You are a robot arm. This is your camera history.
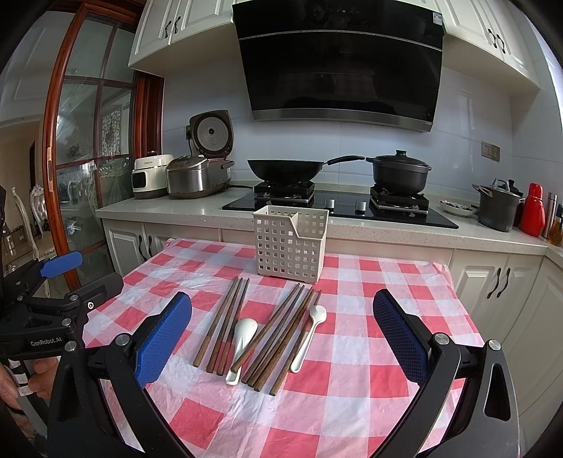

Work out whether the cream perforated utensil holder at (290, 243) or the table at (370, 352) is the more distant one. cream perforated utensil holder
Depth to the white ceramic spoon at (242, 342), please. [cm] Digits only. 29
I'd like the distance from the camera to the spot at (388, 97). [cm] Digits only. 76
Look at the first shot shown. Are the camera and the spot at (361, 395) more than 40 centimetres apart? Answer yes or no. no
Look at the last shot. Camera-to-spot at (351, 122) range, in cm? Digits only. 98
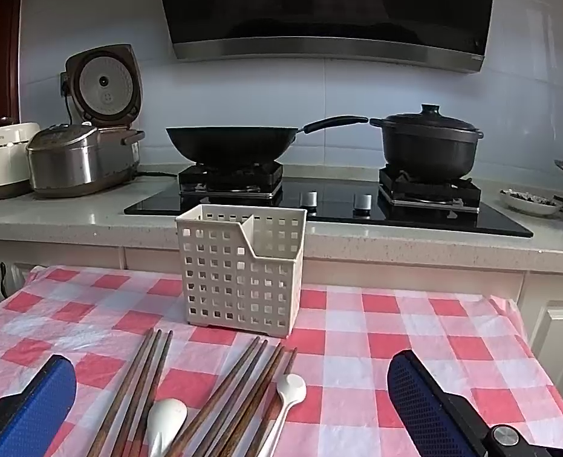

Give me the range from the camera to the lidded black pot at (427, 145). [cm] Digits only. 72
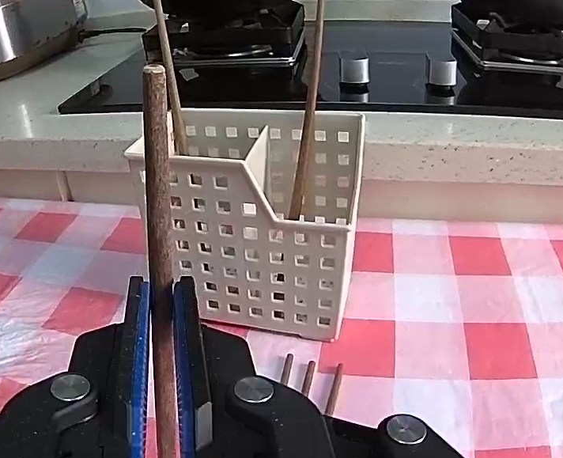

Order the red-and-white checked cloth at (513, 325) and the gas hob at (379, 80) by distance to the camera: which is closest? red-and-white checked cloth
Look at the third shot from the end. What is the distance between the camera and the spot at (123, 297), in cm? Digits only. 37
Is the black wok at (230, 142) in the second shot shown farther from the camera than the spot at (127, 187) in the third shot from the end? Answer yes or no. no
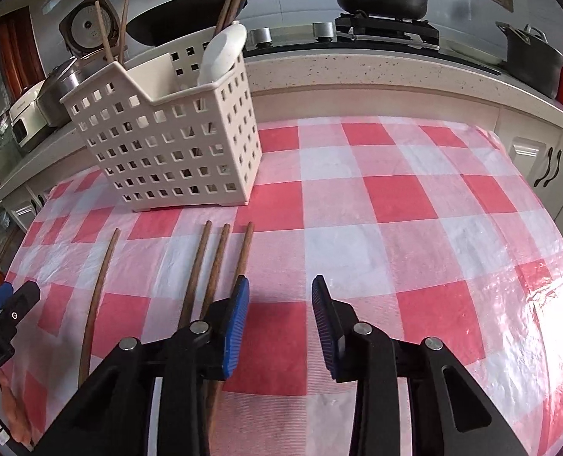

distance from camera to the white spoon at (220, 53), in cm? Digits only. 13
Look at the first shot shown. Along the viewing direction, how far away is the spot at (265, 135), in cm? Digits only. 110
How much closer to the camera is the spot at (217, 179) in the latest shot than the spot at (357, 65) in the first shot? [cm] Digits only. 50
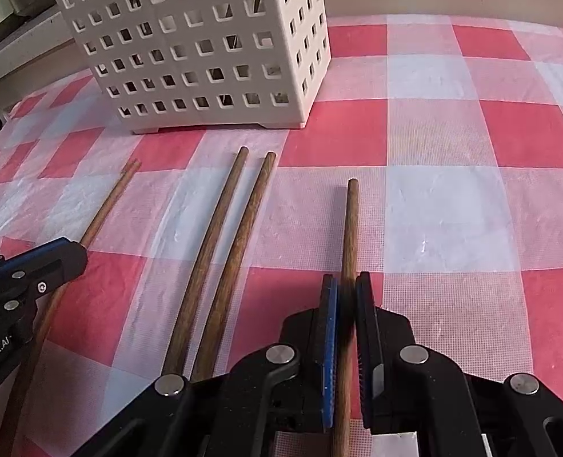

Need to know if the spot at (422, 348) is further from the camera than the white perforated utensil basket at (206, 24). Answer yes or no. no
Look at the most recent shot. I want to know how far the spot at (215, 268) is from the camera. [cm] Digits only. 15
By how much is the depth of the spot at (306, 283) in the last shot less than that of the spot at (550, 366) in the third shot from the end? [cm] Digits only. 18
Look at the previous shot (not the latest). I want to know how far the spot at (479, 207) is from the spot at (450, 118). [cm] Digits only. 20
